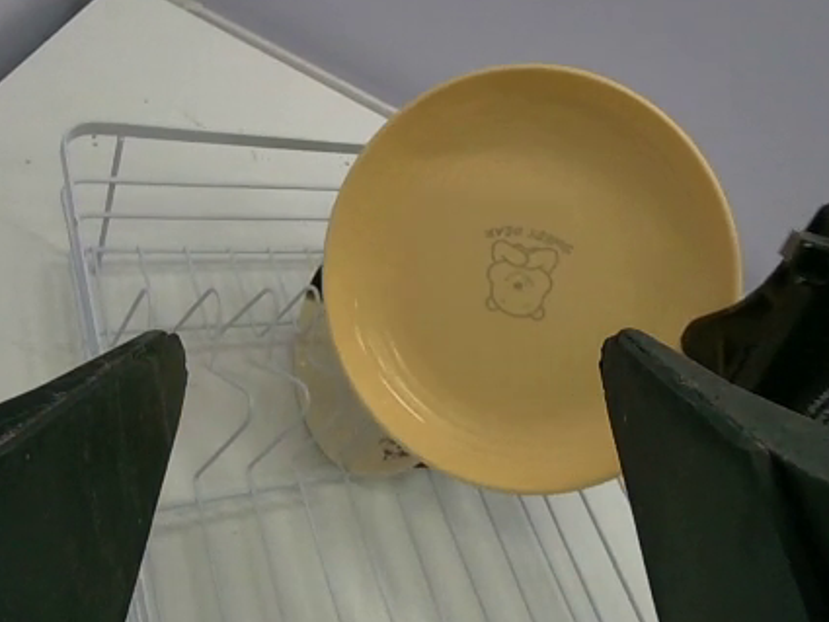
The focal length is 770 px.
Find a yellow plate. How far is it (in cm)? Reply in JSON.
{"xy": [531, 213], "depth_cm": 36.1}
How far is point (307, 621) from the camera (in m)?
0.416
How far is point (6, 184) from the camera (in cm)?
49.8
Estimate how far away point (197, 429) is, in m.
0.455
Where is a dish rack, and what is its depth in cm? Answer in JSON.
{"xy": [307, 591], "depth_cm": 42.6}
